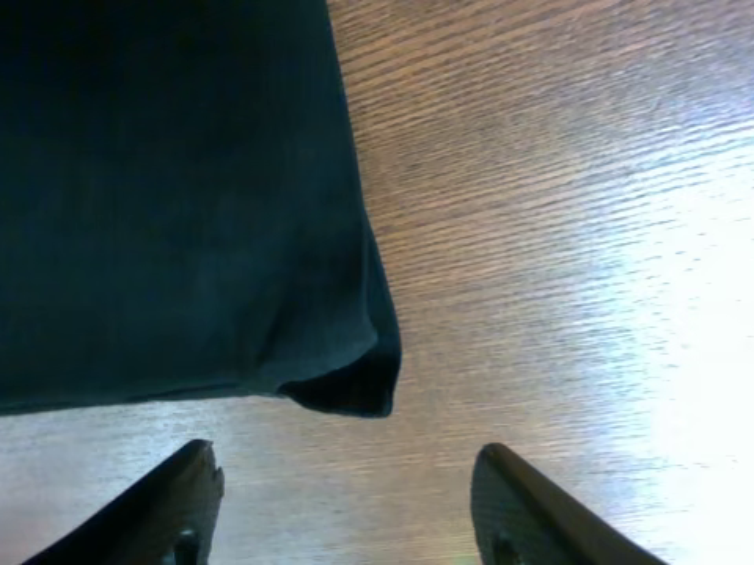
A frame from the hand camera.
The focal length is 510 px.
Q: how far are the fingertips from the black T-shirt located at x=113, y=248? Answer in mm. 135mm.
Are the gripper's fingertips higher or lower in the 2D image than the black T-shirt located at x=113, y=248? Lower.
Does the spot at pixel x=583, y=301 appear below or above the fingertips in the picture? Above.
